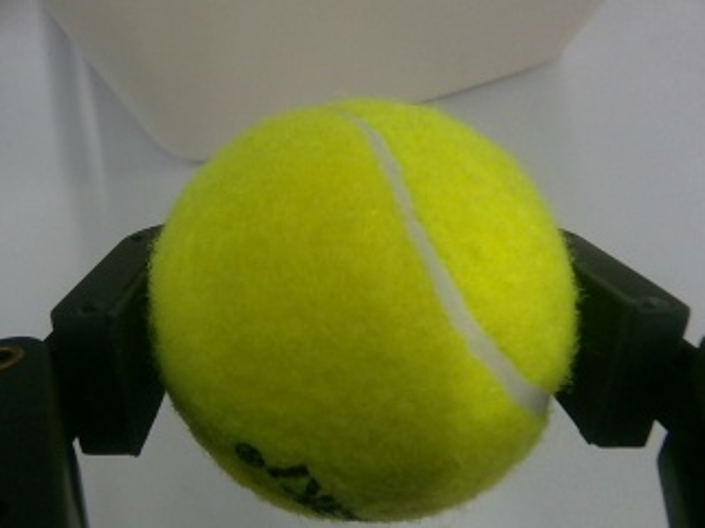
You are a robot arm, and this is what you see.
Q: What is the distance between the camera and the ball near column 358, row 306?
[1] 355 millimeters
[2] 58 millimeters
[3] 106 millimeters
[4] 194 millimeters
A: [2] 58 millimeters
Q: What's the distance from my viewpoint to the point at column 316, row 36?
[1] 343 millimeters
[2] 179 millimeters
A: [2] 179 millimeters
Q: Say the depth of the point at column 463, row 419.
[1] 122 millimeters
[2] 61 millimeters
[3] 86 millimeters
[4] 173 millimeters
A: [2] 61 millimeters
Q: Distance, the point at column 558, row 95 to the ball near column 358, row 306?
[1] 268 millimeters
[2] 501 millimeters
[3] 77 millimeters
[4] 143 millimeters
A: [1] 268 millimeters
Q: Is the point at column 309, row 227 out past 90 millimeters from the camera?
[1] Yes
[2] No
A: [2] No
